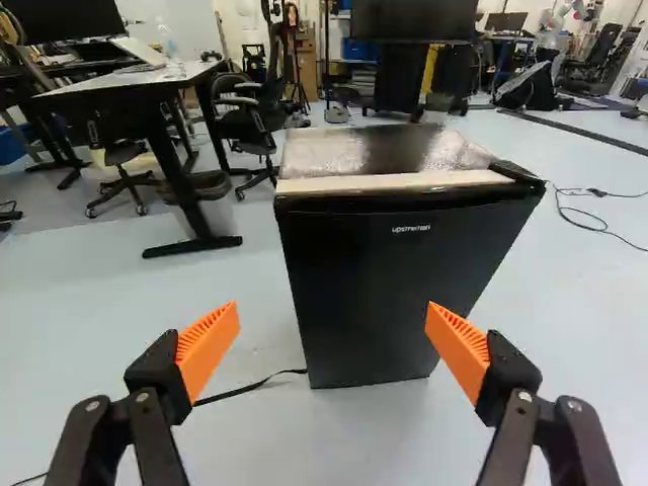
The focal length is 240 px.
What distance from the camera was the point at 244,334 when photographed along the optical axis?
3.520 feet

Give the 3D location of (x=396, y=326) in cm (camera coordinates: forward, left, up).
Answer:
(64.7, -16.7, -19.7)

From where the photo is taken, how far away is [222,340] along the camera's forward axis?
0.158 m

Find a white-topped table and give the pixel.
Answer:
(143, 80)

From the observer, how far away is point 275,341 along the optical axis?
104.6 cm

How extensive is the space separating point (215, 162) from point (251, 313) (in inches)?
86.86

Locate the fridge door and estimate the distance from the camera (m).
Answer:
[390,278], 0.516 m

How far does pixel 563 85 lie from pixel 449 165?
8086mm

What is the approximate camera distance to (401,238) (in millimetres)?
444

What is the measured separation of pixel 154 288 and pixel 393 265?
1336 mm

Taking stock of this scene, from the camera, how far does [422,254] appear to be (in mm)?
477

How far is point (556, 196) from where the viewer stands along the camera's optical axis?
6.624 ft

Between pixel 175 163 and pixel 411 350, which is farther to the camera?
pixel 175 163

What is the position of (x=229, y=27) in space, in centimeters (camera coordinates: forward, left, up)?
(354.0, 156.1, 336.4)

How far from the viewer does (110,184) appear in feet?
6.461

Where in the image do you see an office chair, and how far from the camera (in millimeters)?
[248, 122], 1547 millimeters

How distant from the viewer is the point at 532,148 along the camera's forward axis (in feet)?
9.528

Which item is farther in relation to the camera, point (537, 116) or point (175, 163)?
point (537, 116)

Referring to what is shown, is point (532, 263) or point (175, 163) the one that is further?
point (532, 263)

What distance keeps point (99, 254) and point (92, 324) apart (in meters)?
0.584
